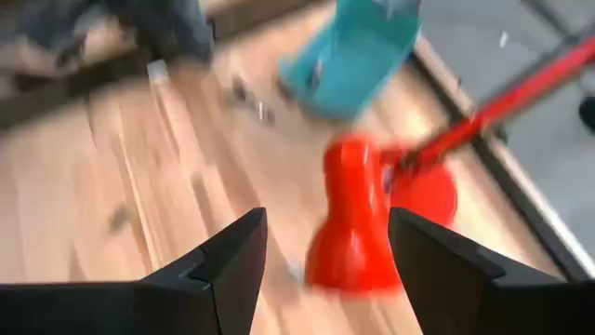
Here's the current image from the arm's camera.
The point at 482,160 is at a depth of 45 cm.
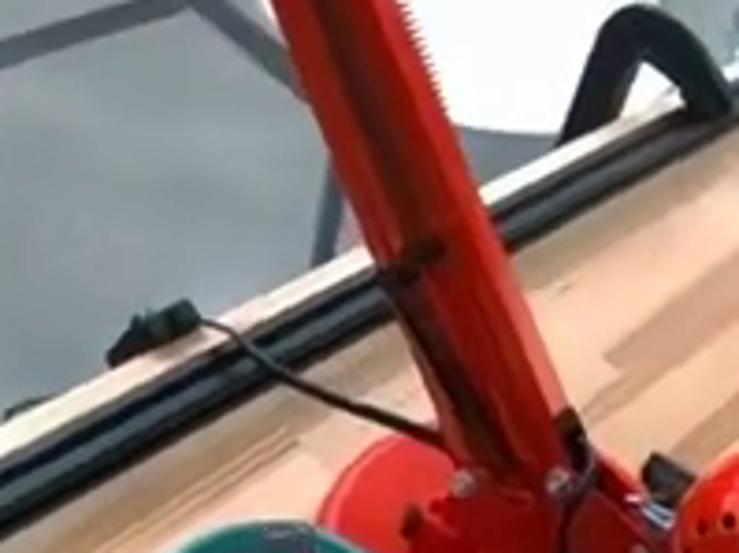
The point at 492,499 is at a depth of 38 cm.
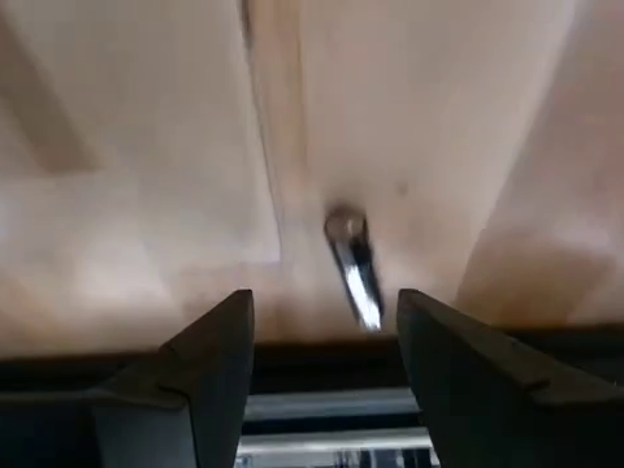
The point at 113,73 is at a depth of 7 cm.
